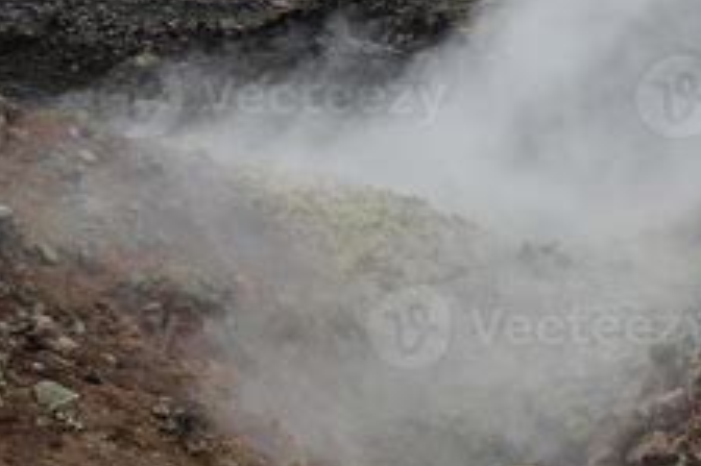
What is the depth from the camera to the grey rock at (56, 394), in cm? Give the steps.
Edge pixels: (33, 385), (75, 406)
True span parallel to the image plane ≈ 33.6 cm
Span in the image = sqrt((75 - 33)^2 + (406 - 385)^2) = 47 px
Focal length ≈ 1340 px
Distance = focal length * true span / span in the image = 1340 * 33.6 / 47 = 958.0 cm
